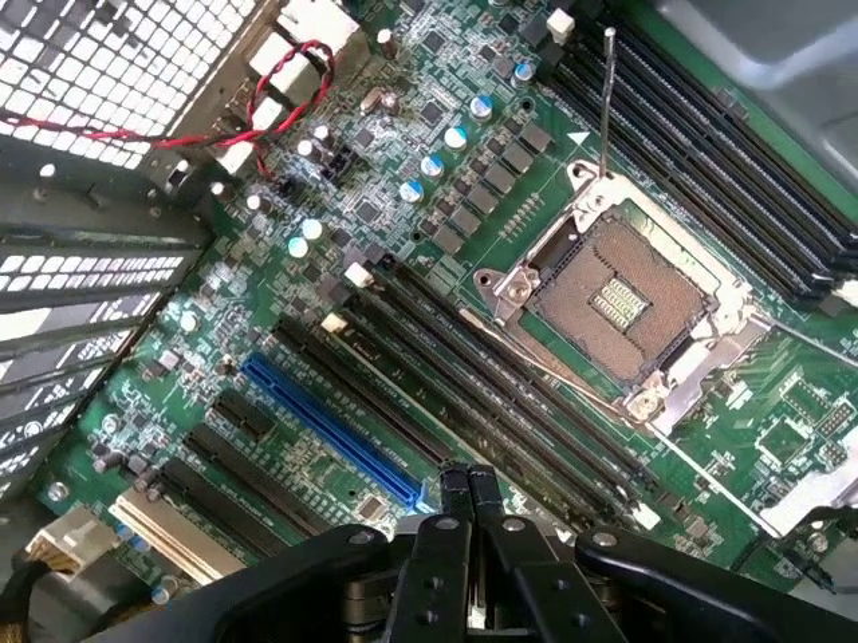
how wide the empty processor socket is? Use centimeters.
5.7 cm.
